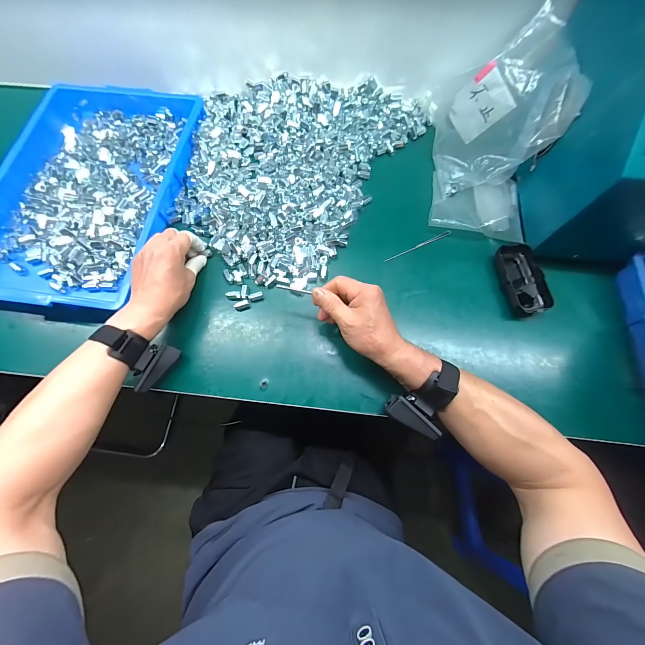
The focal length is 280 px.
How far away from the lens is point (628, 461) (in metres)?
0.419

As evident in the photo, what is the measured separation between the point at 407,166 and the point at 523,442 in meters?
0.470

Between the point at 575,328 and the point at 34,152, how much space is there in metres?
0.942

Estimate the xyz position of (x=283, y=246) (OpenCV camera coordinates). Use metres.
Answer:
(-0.061, -0.119, 0.443)

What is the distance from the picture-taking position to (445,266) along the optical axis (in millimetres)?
447

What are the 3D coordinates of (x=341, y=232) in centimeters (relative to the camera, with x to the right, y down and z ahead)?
(3.0, -14.6, 46.4)

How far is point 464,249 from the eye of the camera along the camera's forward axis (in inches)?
18.09

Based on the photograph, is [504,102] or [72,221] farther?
[72,221]

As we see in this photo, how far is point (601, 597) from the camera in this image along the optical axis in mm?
212

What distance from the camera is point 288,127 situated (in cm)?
50.8

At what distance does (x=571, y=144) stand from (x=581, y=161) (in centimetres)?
5.4

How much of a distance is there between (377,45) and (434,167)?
219mm

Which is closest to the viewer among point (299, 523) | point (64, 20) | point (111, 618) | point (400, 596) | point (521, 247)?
point (400, 596)

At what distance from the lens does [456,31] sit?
1.487 ft

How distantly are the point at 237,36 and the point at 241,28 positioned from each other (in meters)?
0.012

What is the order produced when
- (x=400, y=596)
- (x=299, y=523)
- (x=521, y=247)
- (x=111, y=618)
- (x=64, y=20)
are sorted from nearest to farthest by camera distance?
(x=400, y=596) → (x=299, y=523) → (x=521, y=247) → (x=64, y=20) → (x=111, y=618)

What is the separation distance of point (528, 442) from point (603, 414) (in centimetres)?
21.3

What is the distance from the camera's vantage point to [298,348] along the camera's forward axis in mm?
417

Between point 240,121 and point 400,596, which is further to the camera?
point 240,121

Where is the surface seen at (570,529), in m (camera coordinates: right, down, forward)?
(0.237, 0.198, 0.272)

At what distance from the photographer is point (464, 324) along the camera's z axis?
425 mm

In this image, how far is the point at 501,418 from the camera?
315 mm
